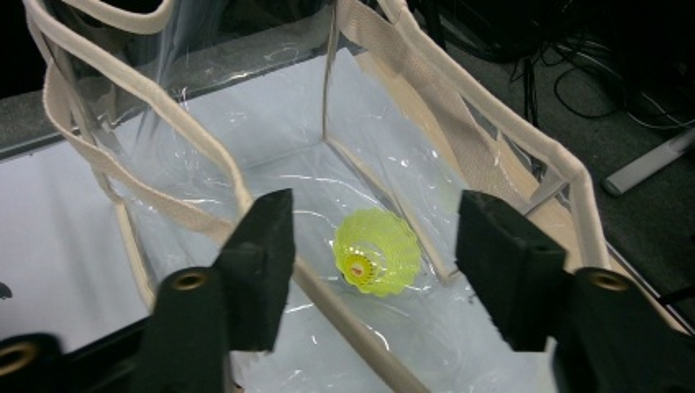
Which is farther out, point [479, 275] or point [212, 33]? Point [212, 33]
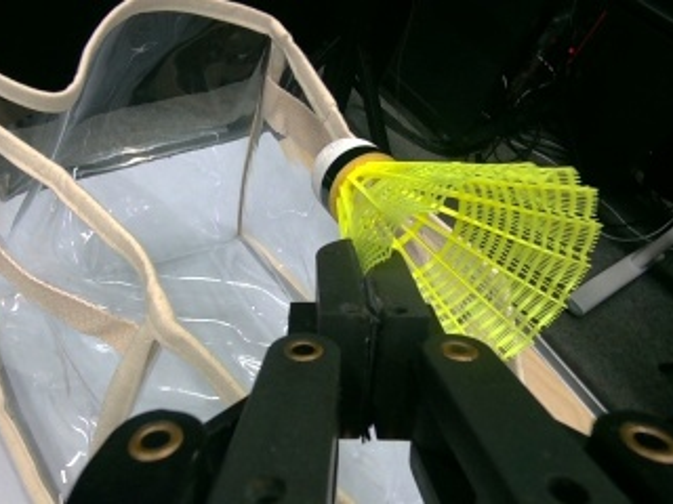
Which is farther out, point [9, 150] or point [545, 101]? Point [545, 101]
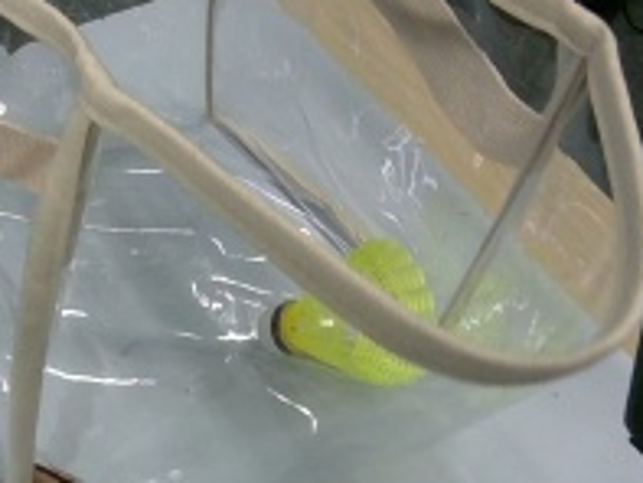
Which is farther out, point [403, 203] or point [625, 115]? Point [403, 203]
